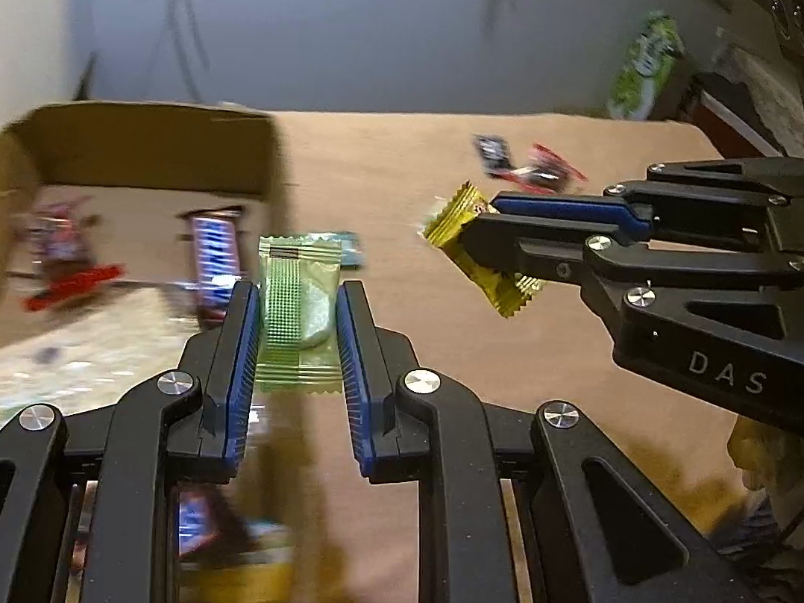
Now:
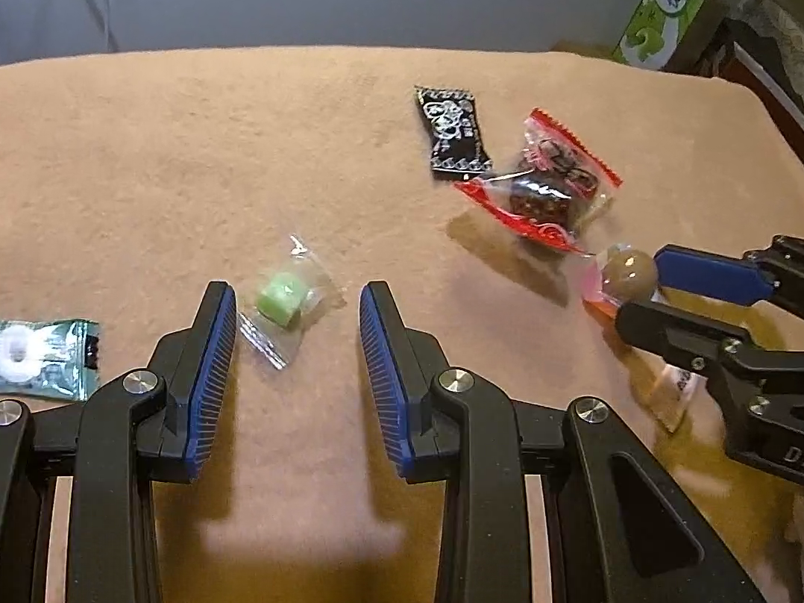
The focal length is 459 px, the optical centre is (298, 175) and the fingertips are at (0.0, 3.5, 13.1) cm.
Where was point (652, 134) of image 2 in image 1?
[606, 156]
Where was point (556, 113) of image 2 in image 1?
[547, 147]
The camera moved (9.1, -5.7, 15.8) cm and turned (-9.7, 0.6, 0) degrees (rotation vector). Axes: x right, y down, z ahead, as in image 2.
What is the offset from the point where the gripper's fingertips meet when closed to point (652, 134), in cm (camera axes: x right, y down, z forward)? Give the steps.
Match in image 1: (606, 156)
Lens distortion: too large to triangulate
Depth by eye ≈ 21.3 cm
Right of the camera ≈ 21.1 cm
Down from the camera ≈ -2.4 cm
From the fingertips = (right, down, depth) - fingertips = (21.1, -2.4, 21.3) - (0.0, 3.5, 13.1) = (21.1, -5.9, 8.2) cm
Between the fingers? no
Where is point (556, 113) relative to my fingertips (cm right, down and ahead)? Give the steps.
Match in image 1: (547, 147)
Lens distortion: large, but it mostly cancels out here
With the camera's turn undone = (547, 147) rotated by (9.7, -0.6, 0) degrees = (547, 68)
Disparity in y = 68 - 113 = -45 px
Pixels from centre = 68 - 175 = -107 px
Depth = (focal length * move down - pixels from centre * move ahead) / disparity = (459 * (-5.7) - (-107) * 15.8) / (-45) = (-2616.3 - (-1690.6)) / (-45) = -925.7 / (-45) = 20.6 cm
Right of the camera ≈ 13.1 cm
Down from the camera ≈ -3.2 cm
From the fingertips = (right, down, depth) - fingertips = (13.1, -3.2, 20.6) - (0.0, 3.5, 13.1) = (13.1, -6.7, 7.5) cm
Between the fingers? no
